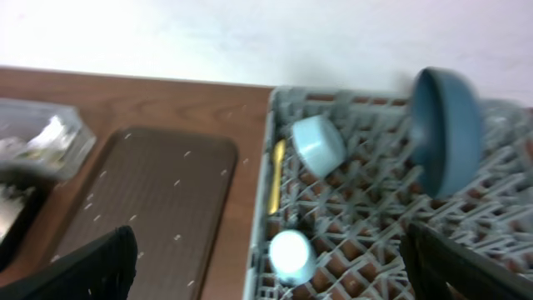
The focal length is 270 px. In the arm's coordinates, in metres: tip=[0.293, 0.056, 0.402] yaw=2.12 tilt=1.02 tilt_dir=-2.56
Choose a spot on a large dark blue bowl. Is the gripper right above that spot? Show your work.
Large dark blue bowl: at (443, 96)
Where the gripper would land: below the image
Gap right in the image ~ 0.225 m
Gap up in the image ~ 0.229 m
Image right, in the arm's axes = (cos(yaw), sin(yaw)) = (cos(2.12), sin(2.12)) = (-0.522, 0.853)
Image up, in the arm's axes = (-sin(yaw), cos(yaw)) = (-0.853, -0.522)
Move = gap right * image right + gap up * image up = 0.225 * (-0.522, 0.853) + 0.229 * (-0.853, -0.522) = (-0.313, 0.072) m
Goal = tip + move = (0.293, 0.056) + (-0.313, 0.072) = (-0.020, 0.128) m
Distance to move = sqrt((-0.313)**2 + 0.072**2) = 0.321 m
Lined up (within 0.02 m)? 0.321 >= 0.02, so no
